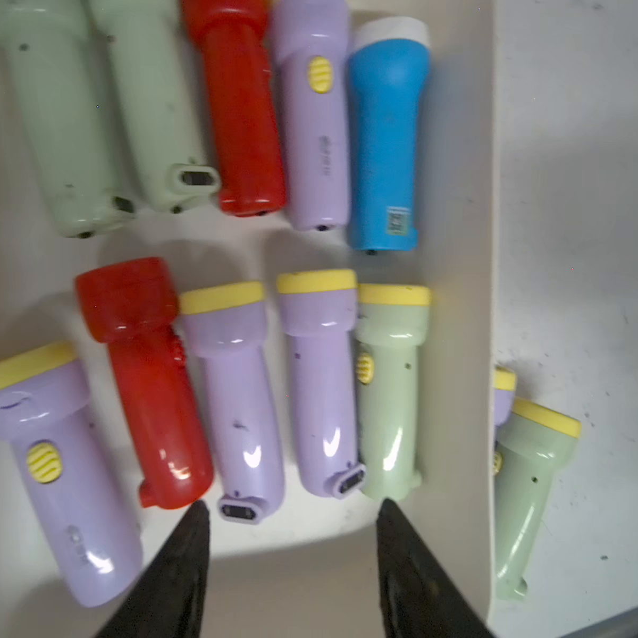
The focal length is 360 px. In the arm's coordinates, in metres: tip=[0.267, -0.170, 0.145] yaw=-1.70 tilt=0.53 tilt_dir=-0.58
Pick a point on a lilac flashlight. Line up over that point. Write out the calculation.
Lilac flashlight: at (319, 293)
Spot straight below the gripper: (246, 414)
Offset right in the picture ≈ 0.037 m
Offset up in the picture ≈ 0.059 m
Picture right, in the arm's axes = (cos(yaw), sin(yaw)) = (cos(-1.70), sin(-1.70)) = (-0.129, -0.992)
Picture up, in the arm's axes = (-sin(yaw), cos(yaw)) = (0.992, -0.129)
Move = offset right × picture right + offset up × picture up = 0.037 × (-0.129, -0.992) + 0.059 × (0.992, -0.129) = (0.054, -0.044) m
New position = tip + move = (0.267, -0.170) + (0.054, -0.044) = (0.321, -0.214) m
Distance to move = √(0.054² + (-0.044)²) = 0.070 m
Lined up already (within 0.02 m)? 0.070 ≥ 0.02, so no
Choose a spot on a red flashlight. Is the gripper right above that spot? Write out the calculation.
Red flashlight: at (124, 293)
Spot straight below the gripper: (246, 414)
Offset right in the picture ≈ -0.058 m
Offset up in the picture ≈ 0.059 m
Picture right, in the arm's axes = (cos(yaw), sin(yaw)) = (cos(-1.70), sin(-1.70)) = (-0.129, -0.992)
Picture up, in the arm's axes = (-sin(yaw), cos(yaw)) = (0.992, -0.129)
Move = offset right × picture right + offset up × picture up = -0.058 × (-0.129, -0.992) + 0.059 × (0.992, -0.129) = (0.066, 0.050) m
New position = tip + move = (0.267, -0.170) + (0.066, 0.050) = (0.333, -0.120) m
Distance to move = √(0.066² + 0.050²) = 0.083 m
Lined up (within 0.02 m)? 0.083 ≥ 0.02, so no
